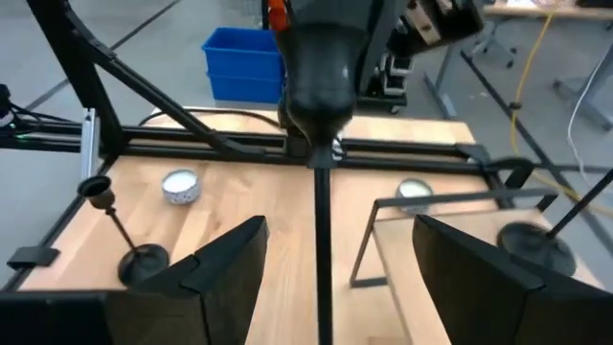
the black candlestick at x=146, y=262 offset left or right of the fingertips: 24.2 cm to the left.
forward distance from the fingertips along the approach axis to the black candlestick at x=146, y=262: 27.0 cm.
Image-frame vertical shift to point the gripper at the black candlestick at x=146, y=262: Down.
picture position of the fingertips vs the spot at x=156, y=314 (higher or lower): Higher.
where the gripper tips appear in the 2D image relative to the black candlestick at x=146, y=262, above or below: Above.
